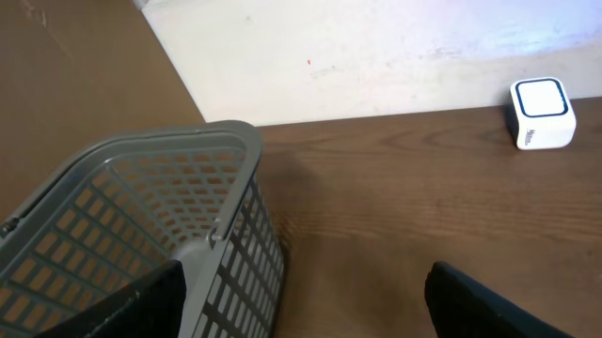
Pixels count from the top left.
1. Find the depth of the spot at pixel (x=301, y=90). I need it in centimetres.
Seen from the camera, the spot at pixel (x=301, y=90) lies at a depth of 76.6 centimetres.
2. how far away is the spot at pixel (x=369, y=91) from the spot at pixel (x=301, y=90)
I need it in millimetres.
Between the spot at pixel (x=301, y=90) and the spot at pixel (x=369, y=91), the distance is 166 millimetres.
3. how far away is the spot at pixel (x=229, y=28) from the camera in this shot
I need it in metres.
From where the picture was taken, the spot at pixel (x=229, y=28) is about 0.683 metres away.
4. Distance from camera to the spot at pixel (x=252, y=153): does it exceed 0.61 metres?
nope
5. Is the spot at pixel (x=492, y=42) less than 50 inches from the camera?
yep
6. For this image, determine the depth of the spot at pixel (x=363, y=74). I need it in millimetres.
Along the camera's viewing axis, the spot at pixel (x=363, y=74) is 703 millimetres out.
